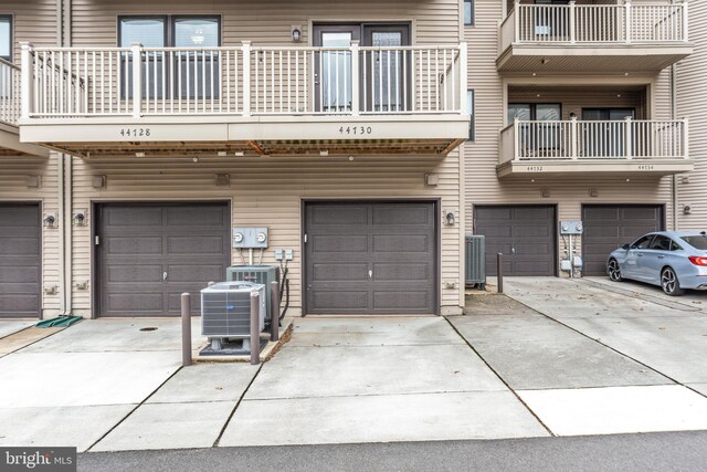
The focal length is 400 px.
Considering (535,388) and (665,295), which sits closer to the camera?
(535,388)

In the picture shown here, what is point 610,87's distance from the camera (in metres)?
12.9

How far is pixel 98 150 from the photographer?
7434 mm

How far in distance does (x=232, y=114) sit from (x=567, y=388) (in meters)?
5.94

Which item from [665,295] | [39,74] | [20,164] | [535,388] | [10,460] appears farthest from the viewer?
[665,295]

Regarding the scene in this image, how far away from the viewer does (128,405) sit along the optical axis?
4219 mm

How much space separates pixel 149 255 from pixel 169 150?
221cm

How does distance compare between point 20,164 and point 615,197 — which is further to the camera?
point 615,197

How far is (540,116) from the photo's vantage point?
1338cm

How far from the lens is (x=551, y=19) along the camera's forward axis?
12117 millimetres

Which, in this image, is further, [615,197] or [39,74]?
[615,197]

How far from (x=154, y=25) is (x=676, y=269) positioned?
41.4 ft

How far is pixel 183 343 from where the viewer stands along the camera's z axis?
5398mm

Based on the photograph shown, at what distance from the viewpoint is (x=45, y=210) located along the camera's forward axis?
7.99 metres

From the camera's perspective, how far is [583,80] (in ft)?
40.4

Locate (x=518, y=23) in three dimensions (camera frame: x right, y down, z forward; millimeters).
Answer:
(4691, -6024, 11453)

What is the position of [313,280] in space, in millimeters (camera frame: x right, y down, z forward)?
(-816, 894, 8156)

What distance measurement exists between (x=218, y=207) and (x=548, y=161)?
29.2 feet

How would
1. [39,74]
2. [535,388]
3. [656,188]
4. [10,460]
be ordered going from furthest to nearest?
[656,188] > [39,74] > [535,388] > [10,460]

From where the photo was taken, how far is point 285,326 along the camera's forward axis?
23.1ft

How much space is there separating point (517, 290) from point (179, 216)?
8.44 meters

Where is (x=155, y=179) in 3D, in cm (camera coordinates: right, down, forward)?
(-393, -112, 799)

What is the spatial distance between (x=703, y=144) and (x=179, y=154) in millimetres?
14883
